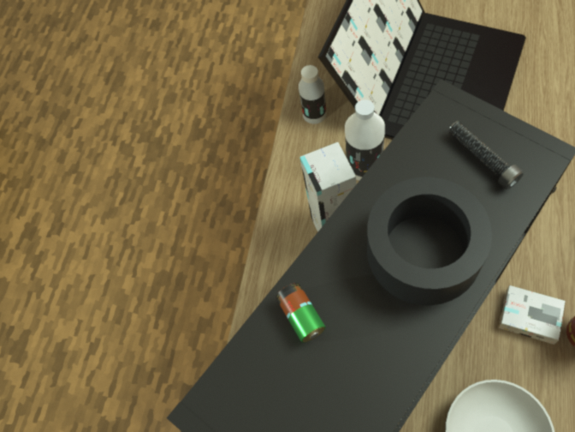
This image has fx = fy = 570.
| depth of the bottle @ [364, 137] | 93 centimetres |
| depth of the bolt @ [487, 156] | 58 centimetres |
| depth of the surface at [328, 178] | 82 centimetres |
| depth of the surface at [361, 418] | 50 centimetres |
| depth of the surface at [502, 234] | 56 centimetres |
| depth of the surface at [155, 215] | 203 centimetres |
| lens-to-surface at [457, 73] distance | 111 centimetres |
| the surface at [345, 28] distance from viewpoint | 99 centimetres |
